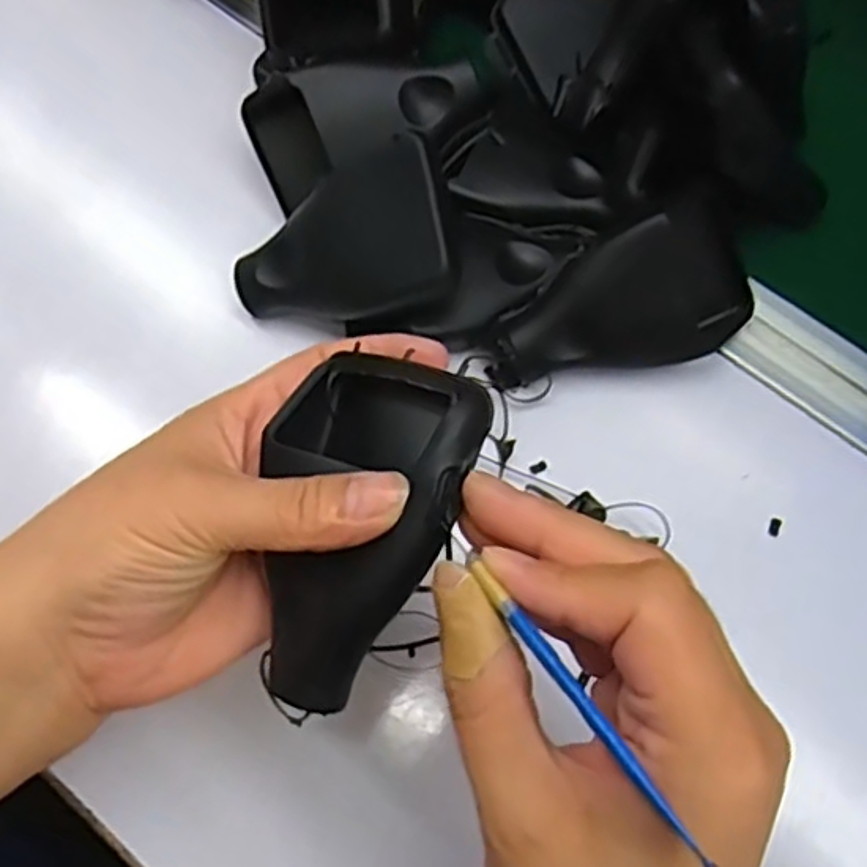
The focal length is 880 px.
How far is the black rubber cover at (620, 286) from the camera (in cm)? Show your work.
Edge pixels: (489, 373), (741, 265)
Physical span ≈ 11.4 cm
Span in pixels = √((741 − 489)² + (373 − 265)²) = 274 px
Depth = focal length × physical span / span in pixels = 880 × 11.4 / 274 = 36.6 cm
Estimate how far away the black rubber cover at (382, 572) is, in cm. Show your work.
Edge pixels: (410, 360), (283, 703)
Physical span ≈ 10.5 cm
Span in pixels = √((410 − 283)² + (703 − 360)²) = 366 px
Depth = focal length × physical span / span in pixels = 880 × 10.5 / 366 = 25.2 cm
